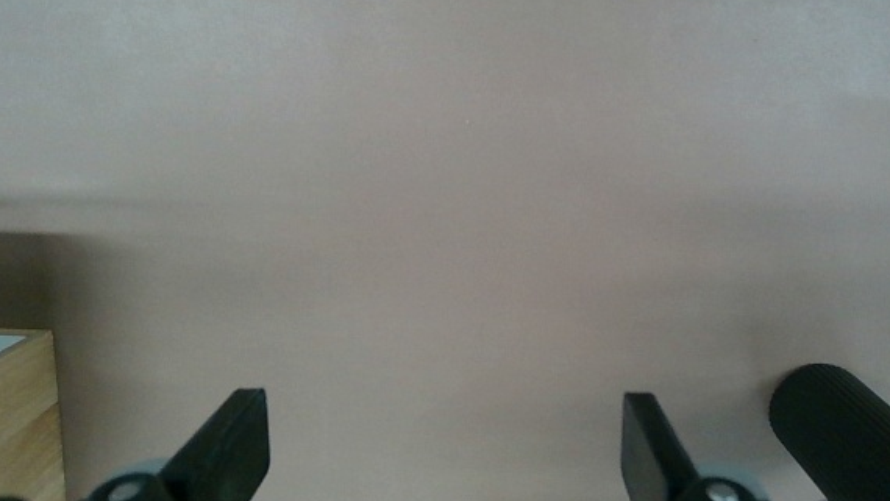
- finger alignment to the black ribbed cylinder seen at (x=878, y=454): 12.0 inches to the right, 6.9 inches down
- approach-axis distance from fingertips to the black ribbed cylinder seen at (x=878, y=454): 10.5 inches
